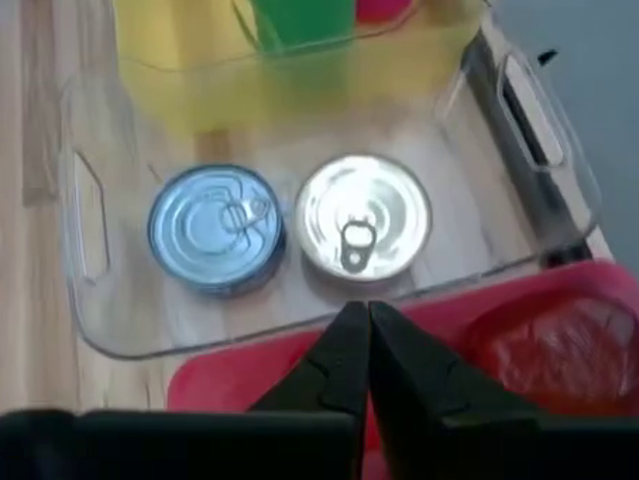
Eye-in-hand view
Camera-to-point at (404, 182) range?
11.4 inches

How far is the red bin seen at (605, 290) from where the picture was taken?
9.6 inches

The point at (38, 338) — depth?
12.0 inches

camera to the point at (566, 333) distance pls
9.2 inches

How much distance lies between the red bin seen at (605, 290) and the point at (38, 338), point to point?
13.8 inches

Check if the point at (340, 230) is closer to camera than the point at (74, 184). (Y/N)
Y

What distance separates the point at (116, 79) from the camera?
14.9 inches

